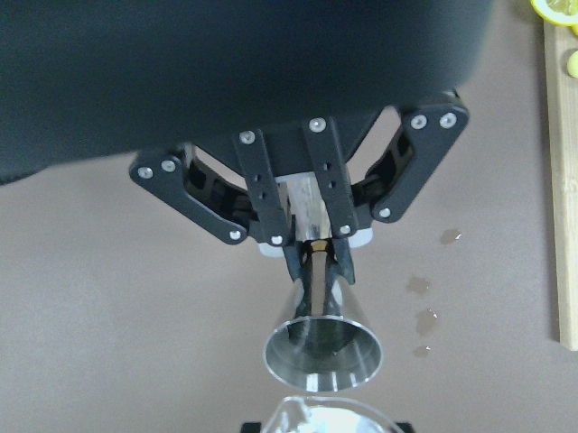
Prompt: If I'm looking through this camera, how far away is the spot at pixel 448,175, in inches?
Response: 14.3 in

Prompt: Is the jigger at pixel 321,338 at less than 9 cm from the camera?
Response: nope

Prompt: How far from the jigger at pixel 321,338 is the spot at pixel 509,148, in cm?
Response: 26.7 cm

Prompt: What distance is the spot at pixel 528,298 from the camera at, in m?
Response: 0.370 m

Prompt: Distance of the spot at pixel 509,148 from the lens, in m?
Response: 0.357 m

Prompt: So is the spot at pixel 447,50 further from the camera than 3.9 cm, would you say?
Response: yep

